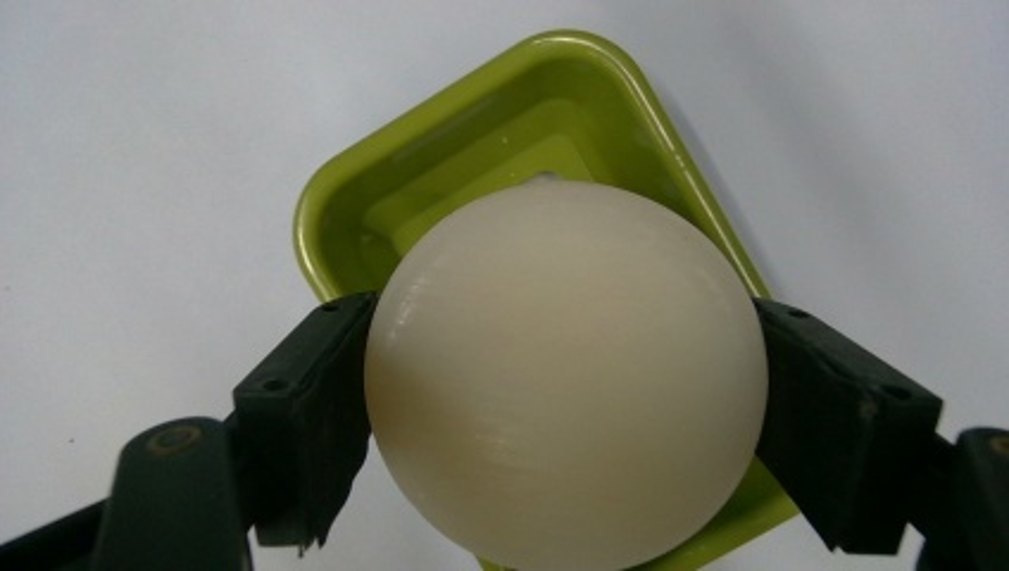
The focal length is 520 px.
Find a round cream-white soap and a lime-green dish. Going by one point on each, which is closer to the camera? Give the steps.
Round cream-white soap: pixel (565, 367), depth ≈ 7.3 cm
Lime-green dish: pixel (555, 113), depth ≈ 13.7 cm
Compare the depths: 7.3 < 13.7
Closer to the camera: round cream-white soap
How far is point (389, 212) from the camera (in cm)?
14.1
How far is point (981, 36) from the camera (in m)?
0.143
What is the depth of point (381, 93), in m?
0.152
